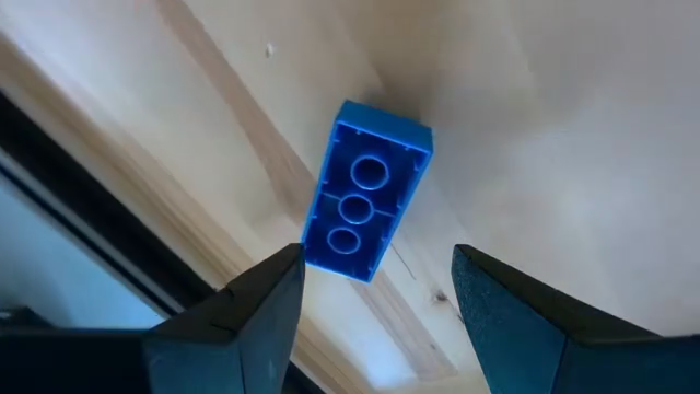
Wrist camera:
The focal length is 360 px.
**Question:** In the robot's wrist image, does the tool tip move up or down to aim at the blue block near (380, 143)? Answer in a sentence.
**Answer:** In the wrist camera image, pointing straight at the blue block near (380, 143) requires the gripper to move up.

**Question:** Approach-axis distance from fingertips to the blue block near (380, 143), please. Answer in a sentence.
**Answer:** Along the tool axis, the blue block near (380, 143) sits beyond the tool tip by 17 millimeters.

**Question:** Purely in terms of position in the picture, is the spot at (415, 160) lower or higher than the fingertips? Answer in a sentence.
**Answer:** The spot at (415, 160) is higher in the picture.

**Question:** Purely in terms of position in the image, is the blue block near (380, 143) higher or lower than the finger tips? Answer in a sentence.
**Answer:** The blue block near (380, 143) is higher in the image.

